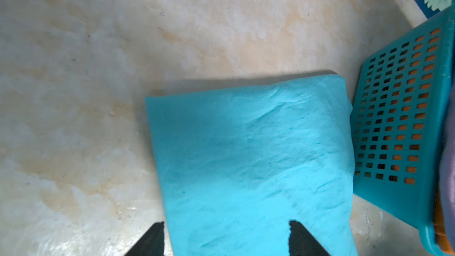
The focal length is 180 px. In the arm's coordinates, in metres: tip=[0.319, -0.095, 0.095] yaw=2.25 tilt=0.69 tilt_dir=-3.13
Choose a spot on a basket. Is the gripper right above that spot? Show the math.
Basket: pixel (401, 98)
Where the gripper would land: (197, 194)
Gap right in the picture ≈ 0.220 m
Gap up in the picture ≈ 0.087 m
Picture right, in the arm's axes = (cos(yaw), sin(yaw)) = (cos(2.25), sin(2.25)) = (-0.628, 0.778)
Picture up, in the arm's axes = (-sin(yaw), cos(yaw)) = (-0.778, -0.628)
Move = gap right × picture right + gap up × picture up = 0.220 × (-0.628, 0.778) + 0.087 × (-0.778, -0.628) = (-0.206, 0.117) m
Goal = tip + move = (0.319, -0.095) + (-0.206, 0.117) = (0.113, 0.022) m
Length of the move = √((-0.206)² + 0.117²) = 0.237 m
Lined up (within 0.02 m)? 0.237 ≥ 0.02, so no
